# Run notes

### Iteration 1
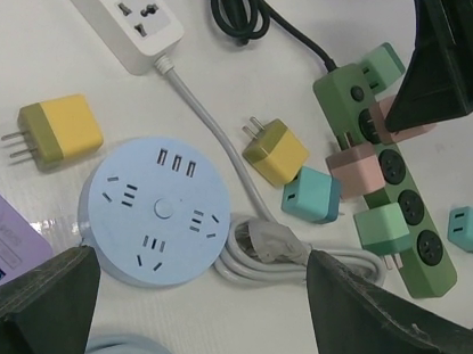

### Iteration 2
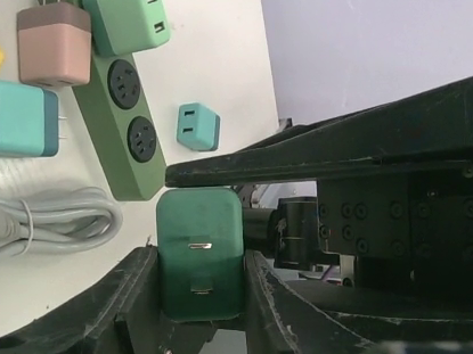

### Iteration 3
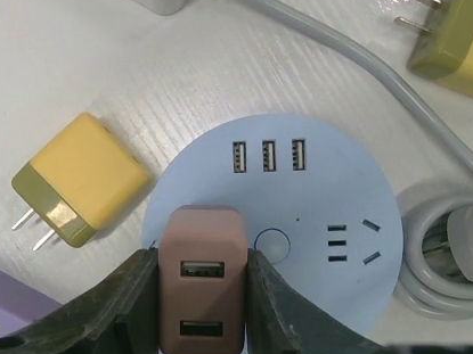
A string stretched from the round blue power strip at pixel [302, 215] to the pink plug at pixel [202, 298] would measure 9.2 cm.
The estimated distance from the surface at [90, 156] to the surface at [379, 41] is 13.9 cm.
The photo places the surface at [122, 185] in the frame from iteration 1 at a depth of 30.3 cm.
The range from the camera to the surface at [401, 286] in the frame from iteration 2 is 17.2 cm.
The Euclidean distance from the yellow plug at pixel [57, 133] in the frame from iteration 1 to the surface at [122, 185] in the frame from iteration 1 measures 5.4 cm.
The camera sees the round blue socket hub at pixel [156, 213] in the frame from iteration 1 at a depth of 31.0 cm.
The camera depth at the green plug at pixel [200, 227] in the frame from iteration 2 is 13.2 cm.
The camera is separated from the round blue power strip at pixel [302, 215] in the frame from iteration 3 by 18.0 cm.
